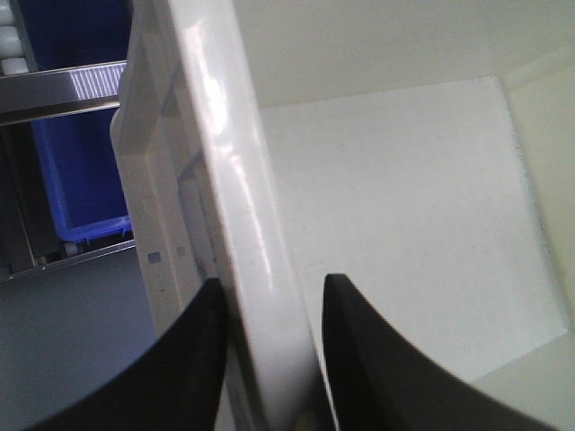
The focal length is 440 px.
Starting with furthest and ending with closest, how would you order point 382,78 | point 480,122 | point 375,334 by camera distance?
point 480,122 → point 382,78 → point 375,334

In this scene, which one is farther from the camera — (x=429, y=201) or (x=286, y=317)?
(x=429, y=201)

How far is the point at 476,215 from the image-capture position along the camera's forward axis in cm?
41.0

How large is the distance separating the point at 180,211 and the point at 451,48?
9.83 inches

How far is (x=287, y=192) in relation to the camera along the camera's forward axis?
13.41 inches

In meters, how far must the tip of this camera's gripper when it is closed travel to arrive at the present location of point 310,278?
0.220

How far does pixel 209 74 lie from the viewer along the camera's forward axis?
10.6 cm

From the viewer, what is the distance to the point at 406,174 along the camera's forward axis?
0.388 m

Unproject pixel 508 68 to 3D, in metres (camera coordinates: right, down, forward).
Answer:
(0.217, -0.121, 0.419)

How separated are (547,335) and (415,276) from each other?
15.3 centimetres

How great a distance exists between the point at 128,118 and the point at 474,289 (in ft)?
1.062

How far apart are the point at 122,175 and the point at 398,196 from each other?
0.228 metres

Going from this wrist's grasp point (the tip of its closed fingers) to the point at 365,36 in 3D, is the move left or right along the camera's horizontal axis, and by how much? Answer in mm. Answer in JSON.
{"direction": "right", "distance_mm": 52}

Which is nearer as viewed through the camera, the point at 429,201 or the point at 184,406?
the point at 184,406

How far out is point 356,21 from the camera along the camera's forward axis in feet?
0.803

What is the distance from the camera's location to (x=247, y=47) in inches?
9.37

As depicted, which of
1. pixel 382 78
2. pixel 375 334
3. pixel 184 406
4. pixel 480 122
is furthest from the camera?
pixel 480 122

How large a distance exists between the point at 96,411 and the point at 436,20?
0.282 m

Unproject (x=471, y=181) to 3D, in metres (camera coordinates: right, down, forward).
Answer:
(0.180, -0.014, 0.415)

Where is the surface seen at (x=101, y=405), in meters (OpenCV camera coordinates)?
(-0.025, 0.030, 0.065)

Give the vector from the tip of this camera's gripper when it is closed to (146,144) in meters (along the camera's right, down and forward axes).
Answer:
(-0.073, -0.060, 0.129)

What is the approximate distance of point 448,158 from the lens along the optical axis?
1.341 ft

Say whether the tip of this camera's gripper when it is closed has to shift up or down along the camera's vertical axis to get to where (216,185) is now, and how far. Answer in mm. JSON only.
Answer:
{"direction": "up", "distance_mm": 33}

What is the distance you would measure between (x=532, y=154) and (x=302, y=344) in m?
0.418

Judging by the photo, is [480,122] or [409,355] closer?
[409,355]

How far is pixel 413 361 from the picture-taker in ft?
0.260

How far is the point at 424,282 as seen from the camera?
0.375 meters
